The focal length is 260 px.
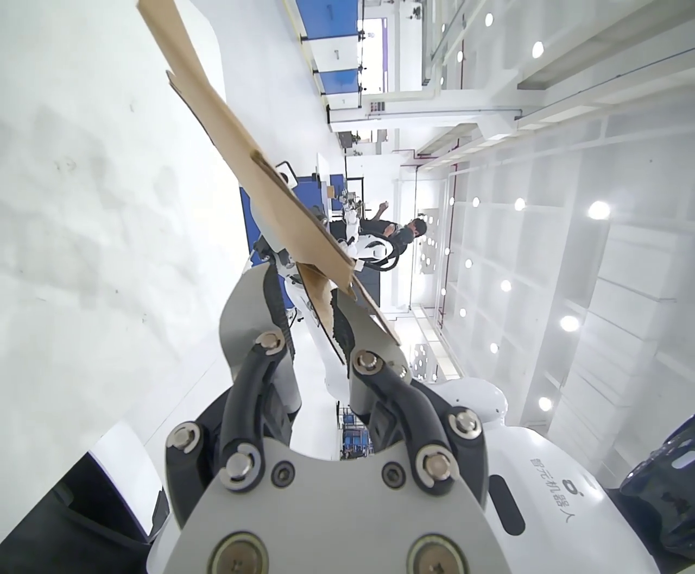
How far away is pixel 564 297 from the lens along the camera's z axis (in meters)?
4.575

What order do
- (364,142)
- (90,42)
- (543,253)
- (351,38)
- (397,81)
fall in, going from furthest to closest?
1. (364,142)
2. (397,81)
3. (543,253)
4. (351,38)
5. (90,42)

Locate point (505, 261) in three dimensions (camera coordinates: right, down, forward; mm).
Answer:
(3798, -751, 5821)

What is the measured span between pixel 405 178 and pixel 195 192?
810.7cm

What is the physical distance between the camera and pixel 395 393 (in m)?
0.077

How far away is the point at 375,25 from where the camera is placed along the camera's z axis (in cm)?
556.3

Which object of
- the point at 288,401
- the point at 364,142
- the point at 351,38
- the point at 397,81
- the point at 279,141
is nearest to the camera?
the point at 288,401

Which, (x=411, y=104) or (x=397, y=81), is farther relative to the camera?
(x=397, y=81)

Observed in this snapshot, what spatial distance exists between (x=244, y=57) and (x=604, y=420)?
6749 mm

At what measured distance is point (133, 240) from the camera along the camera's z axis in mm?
325

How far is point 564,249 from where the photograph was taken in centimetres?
435.1

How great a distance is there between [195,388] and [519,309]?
20.085 feet

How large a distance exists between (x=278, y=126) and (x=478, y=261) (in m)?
5.876

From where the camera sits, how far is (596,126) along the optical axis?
12.291 feet

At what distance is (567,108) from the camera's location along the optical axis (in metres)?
3.813

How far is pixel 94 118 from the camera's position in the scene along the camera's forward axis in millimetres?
264

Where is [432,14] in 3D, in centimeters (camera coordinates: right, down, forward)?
(223.0, -664.2, 567.3)

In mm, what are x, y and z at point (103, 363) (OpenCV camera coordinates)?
(-264, 78, 278)

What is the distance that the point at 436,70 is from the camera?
6.058 meters

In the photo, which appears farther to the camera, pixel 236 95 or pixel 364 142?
pixel 364 142

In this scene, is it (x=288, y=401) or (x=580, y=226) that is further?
(x=580, y=226)

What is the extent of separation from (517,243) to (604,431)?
3697 mm

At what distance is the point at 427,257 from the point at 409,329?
2.286 metres
